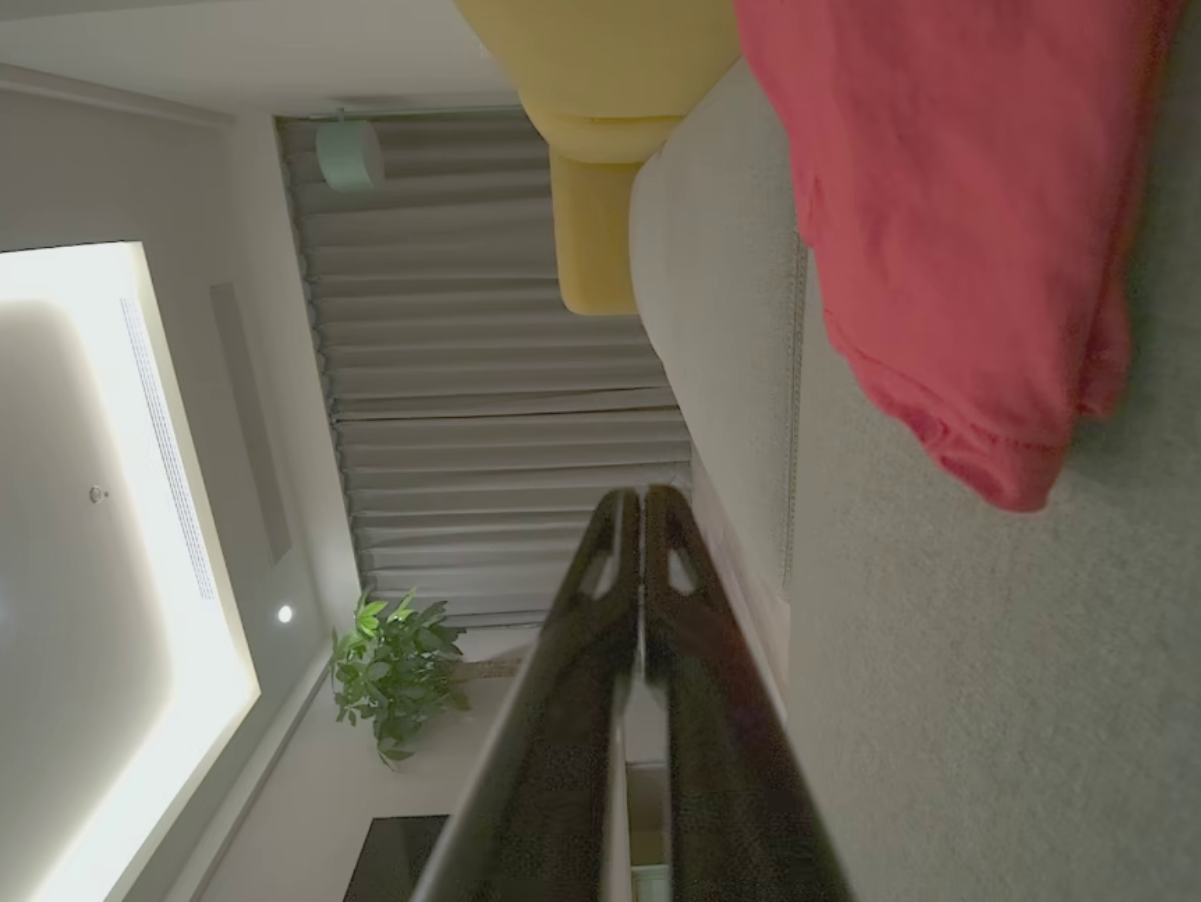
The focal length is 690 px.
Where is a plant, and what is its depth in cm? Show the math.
Pixel: (394, 655)
Edge pixels: (339, 714), (447, 624)
Apparent size = √((447 − 339)² + (714 − 624)²) = 141 px
Actual size ≈ 66.3 cm
Distance = focal length × actual size ÷ apparent size = 690 × 66.3 ÷ 141 = 324.4 cm
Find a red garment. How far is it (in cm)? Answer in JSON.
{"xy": [959, 21], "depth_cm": 15.0}
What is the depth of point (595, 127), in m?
1.599
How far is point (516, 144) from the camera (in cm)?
346.4
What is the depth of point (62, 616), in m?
2.283
